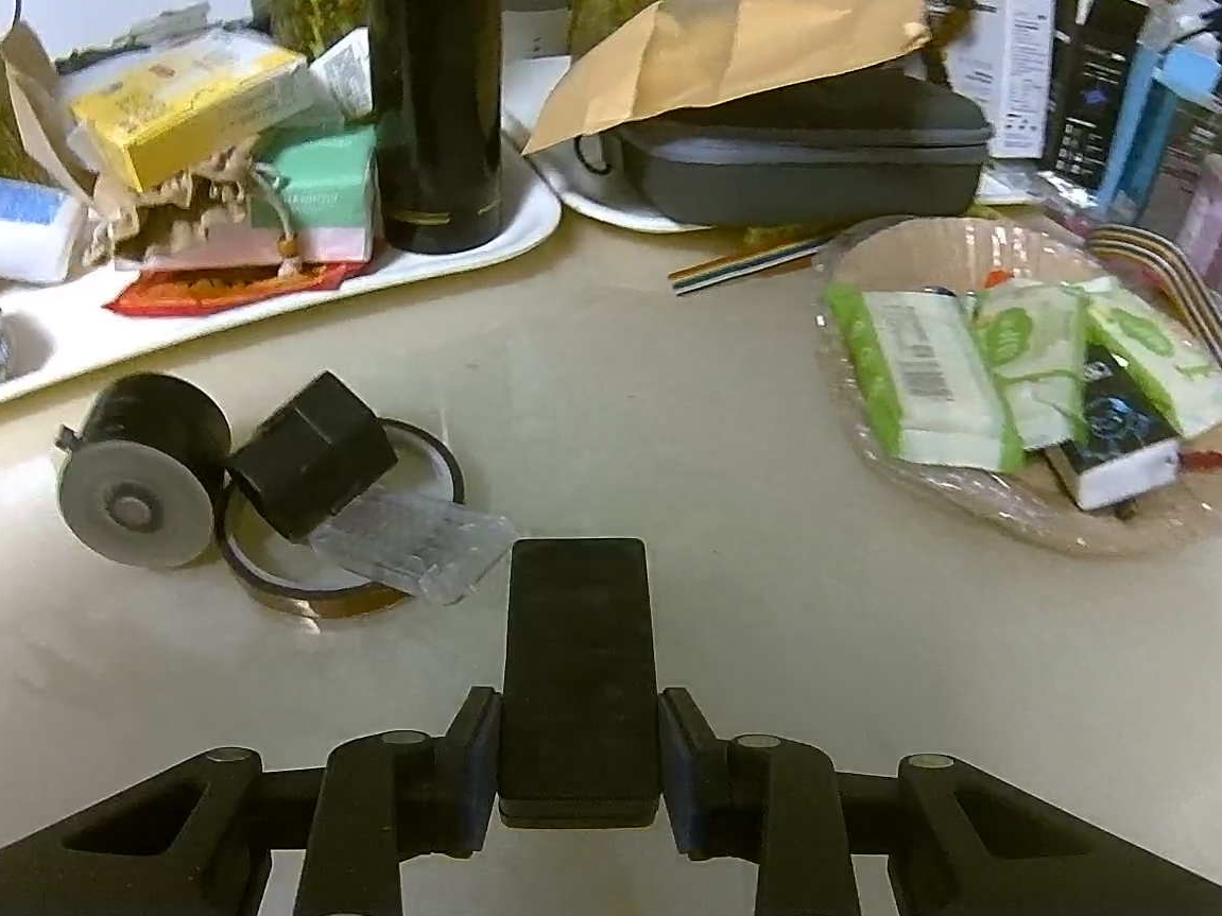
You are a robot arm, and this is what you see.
Suppose the robot picks up the black roller, then the tall black flask. Which way does its hand move between the picks, left or right? Format: JSON
Answer:
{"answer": "right"}
Trading the positions of the tall black flask and the black roller, which of them, the tall black flask or the black roller, moves to the left? Format: JSON
Answer:
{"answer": "the tall black flask"}
If you swept your eyes down from the top edge of the picture, which of the small black cube near (315, 470) or the tall black flask would you come to first? Format: JSON
Answer:
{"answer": "the tall black flask"}
